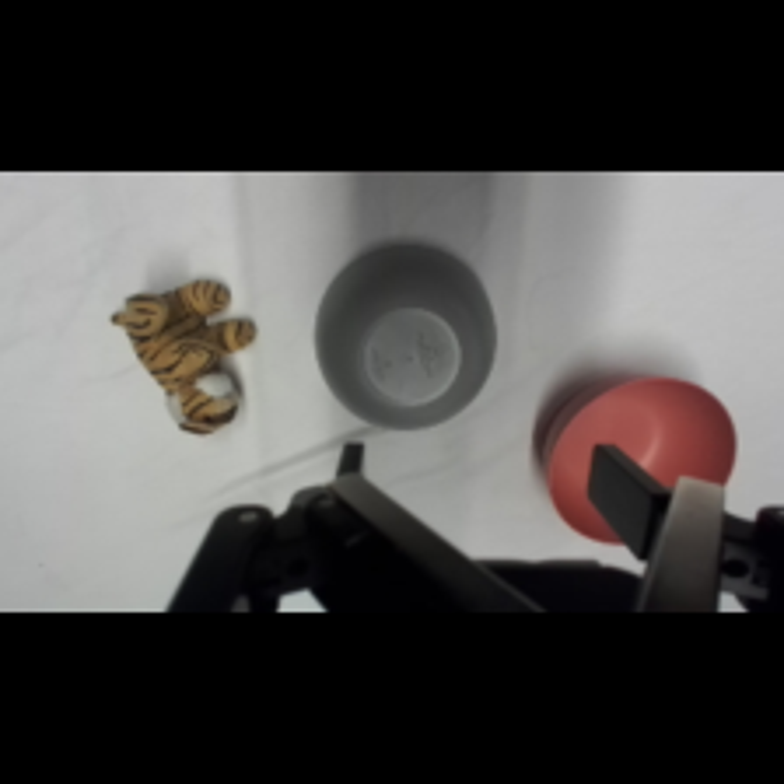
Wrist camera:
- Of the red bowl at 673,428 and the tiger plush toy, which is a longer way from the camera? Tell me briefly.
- My answer is the red bowl.
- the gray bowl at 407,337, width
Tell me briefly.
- My estimate is 15.9 cm.
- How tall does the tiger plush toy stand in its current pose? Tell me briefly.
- I'd say 7.3 cm.
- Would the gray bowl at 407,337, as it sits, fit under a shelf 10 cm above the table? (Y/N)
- Y
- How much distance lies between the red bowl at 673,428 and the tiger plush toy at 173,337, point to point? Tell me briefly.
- About 49.5 cm apart.
